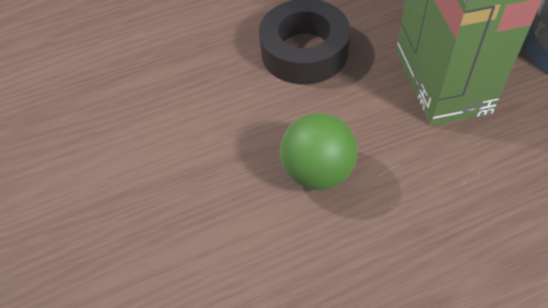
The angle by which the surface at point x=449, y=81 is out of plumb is 0 degrees.
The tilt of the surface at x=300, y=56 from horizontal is 0 degrees.
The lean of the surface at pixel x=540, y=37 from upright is 1 degree.
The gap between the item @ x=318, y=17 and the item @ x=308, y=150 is 4.4 cm.
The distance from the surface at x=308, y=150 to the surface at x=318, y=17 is 11.6 cm.
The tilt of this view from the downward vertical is 34 degrees.
